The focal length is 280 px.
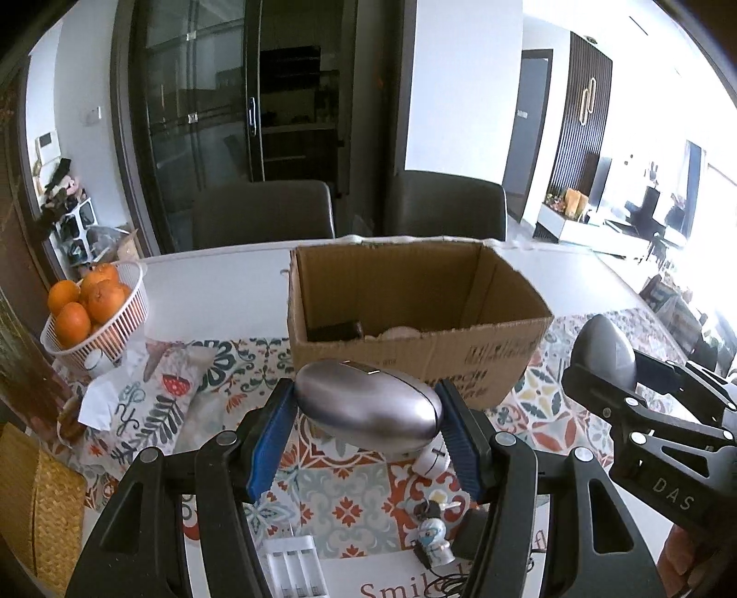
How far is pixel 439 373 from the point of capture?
9.02 inches

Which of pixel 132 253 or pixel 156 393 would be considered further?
pixel 132 253

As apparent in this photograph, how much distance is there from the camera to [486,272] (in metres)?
0.327

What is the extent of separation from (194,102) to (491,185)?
1452 mm

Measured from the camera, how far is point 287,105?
247.5cm

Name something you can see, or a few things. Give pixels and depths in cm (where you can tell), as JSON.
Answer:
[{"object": "white charger", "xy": [295, 573]}, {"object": "white plug", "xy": [433, 460], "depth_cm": 23.2}, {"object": "small figurine", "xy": [433, 538], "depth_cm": 18.7}, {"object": "silver egg-shaped case", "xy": [369, 412], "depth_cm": 8.3}, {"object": "open box", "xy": [415, 318], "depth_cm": 38.4}]

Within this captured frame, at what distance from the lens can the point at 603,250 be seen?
2202 mm

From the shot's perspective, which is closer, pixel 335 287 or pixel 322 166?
pixel 335 287

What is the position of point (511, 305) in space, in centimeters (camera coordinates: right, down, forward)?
(16.4, -0.8, 28.8)

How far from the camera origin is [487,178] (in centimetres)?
136.7

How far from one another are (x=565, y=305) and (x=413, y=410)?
22.56 inches

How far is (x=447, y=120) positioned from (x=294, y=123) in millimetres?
2228

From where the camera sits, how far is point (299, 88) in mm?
2361

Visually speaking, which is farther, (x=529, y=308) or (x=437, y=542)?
(x=529, y=308)

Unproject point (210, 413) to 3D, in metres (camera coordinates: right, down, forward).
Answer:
(-0.191, 0.124, 0.296)

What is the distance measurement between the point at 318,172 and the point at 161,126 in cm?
214.5

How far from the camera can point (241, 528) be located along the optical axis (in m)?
0.041

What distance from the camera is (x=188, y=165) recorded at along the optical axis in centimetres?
117.5
